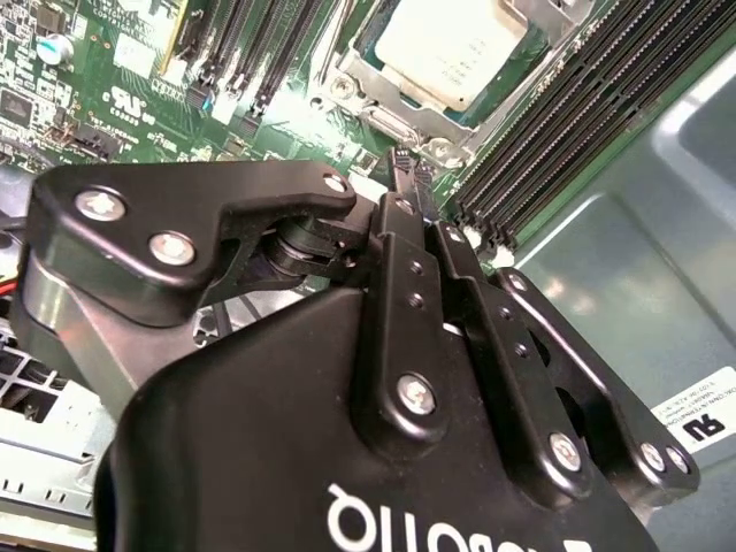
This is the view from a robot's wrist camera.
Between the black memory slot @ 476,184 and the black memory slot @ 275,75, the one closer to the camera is the black memory slot @ 275,75.
